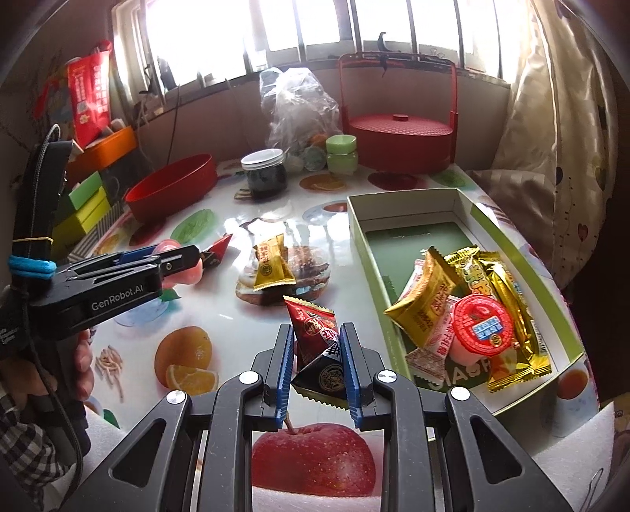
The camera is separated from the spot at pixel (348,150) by 14.0 in.
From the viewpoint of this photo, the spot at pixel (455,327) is 4.9 in away.
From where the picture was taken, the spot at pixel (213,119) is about 20.6 in away.
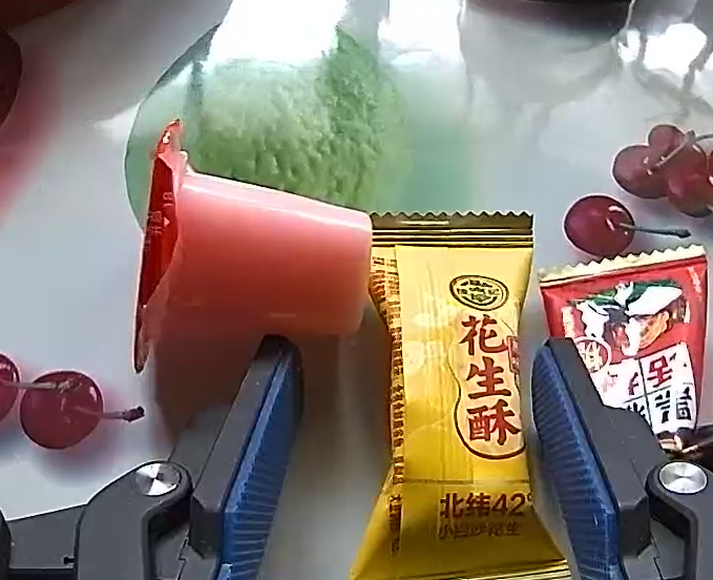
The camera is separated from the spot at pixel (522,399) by 4.7 in.
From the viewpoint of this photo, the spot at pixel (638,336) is 4.9 in away.
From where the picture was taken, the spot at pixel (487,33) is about 7.2 in away.
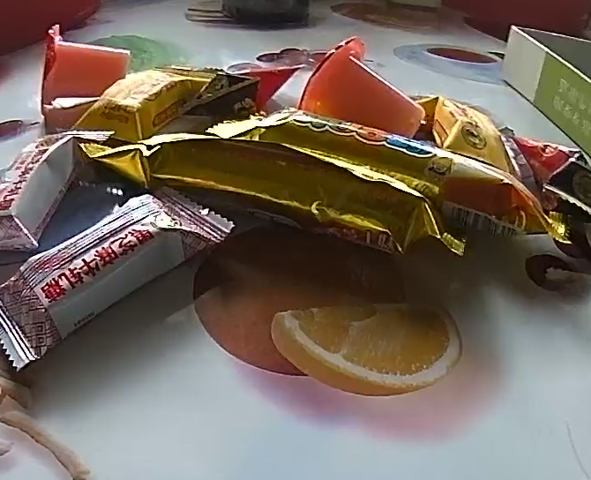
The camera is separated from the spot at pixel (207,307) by 6.2 in.
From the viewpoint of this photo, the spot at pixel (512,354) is 6.0 in away.
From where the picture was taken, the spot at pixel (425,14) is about 16.9 in away.
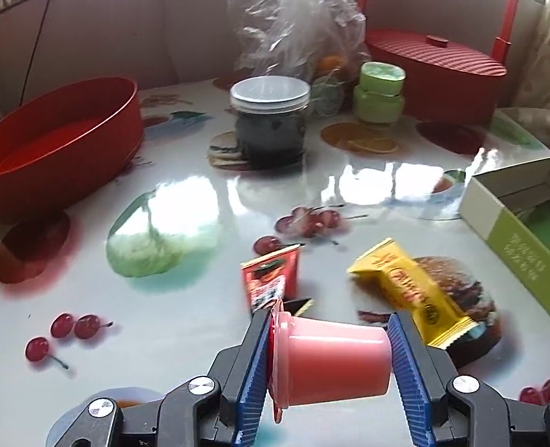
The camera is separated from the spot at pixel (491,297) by 7.5 in.
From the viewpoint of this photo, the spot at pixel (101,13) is 15.8 in away.
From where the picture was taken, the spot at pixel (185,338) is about 7.2 in away.
